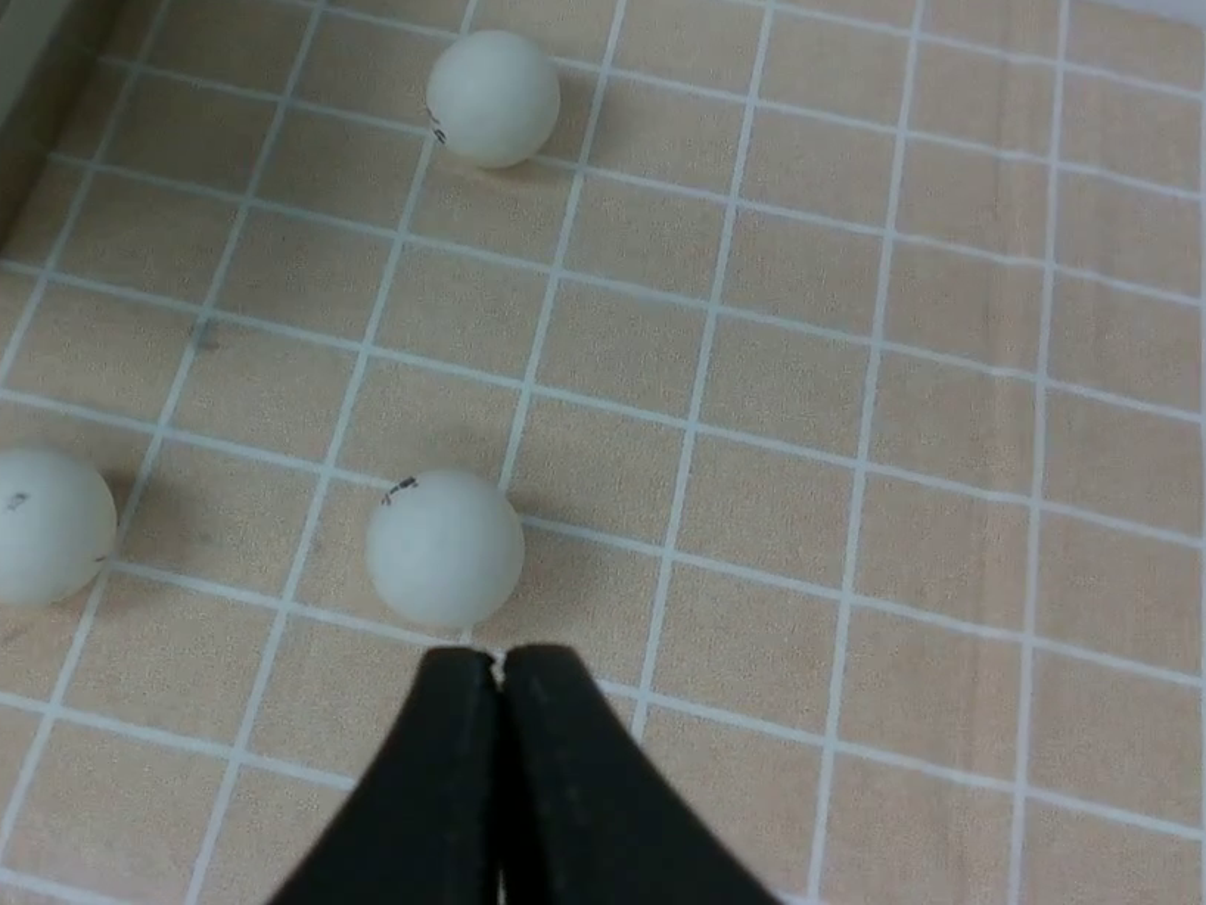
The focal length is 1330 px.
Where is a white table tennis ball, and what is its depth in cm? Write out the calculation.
Pixel: (494, 74)
Edges: (493, 31), (493, 167)
Size in pixels = 167 - 31 = 136 px
Physical size ≈ 3.9 cm
Distance = focal length * physical size / size in pixels = 1330 * 3.9 / 136 = 38.1 cm
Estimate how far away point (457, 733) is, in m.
0.097
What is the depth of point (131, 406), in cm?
37.1
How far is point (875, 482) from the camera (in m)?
0.372
